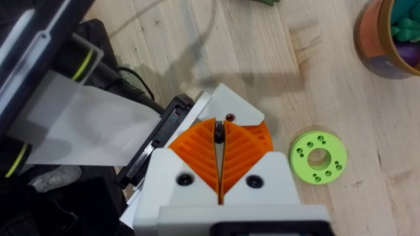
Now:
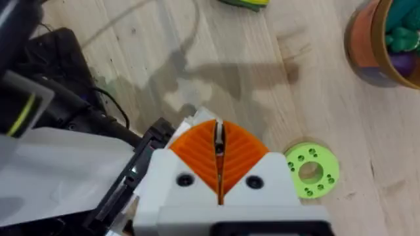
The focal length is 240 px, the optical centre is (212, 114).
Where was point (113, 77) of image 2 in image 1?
[137, 64]
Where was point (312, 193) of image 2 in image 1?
[320, 179]
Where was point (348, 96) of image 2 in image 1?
[356, 86]
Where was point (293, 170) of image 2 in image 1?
[301, 155]
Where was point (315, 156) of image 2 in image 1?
[323, 143]
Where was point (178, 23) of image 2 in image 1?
[197, 15]
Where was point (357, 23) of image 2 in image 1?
[365, 16]
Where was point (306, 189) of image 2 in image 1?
[314, 175]
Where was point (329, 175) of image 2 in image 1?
[336, 162]
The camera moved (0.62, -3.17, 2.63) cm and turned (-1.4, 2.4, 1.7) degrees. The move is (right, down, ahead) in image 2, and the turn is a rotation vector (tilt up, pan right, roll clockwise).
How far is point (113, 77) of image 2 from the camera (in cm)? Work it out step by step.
Same point in image 1: (137, 64)
Lens distortion: small
Without the rotation = (137, 64) rotated by (1.4, -2.4, -1.7) degrees = (124, 60)
Parallax in y = 60 - 77 = -17 px
Pixels from centre = 60 - 114 = -54 px
Depth = (focal length * move down - pixels from centre * move ahead) / parallax = (240 * (-3.17) - (-54) * 2.63) / (-17) = (-760.8 - (-142.02)) / (-17) = -618.78 / (-17) = 36.4 cm
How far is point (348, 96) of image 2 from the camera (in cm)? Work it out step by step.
Same point in image 1: (356, 86)
Lens distortion: small
Without the rotation = (356, 86) rotated by (1.4, -2.4, -1.7) degrees = (342, 77)
Parallax in y = 77 - 96 = -19 px
Pixels from centre = 77 - 114 = -37 px
Depth = (focal length * move down - pixels from centre * move ahead) / parallax = (240 * (-3.17) - (-37) * 2.63) / (-19) = (-760.8 - (-97.31)) / (-19) = -663.49 / (-19) = 34.9 cm
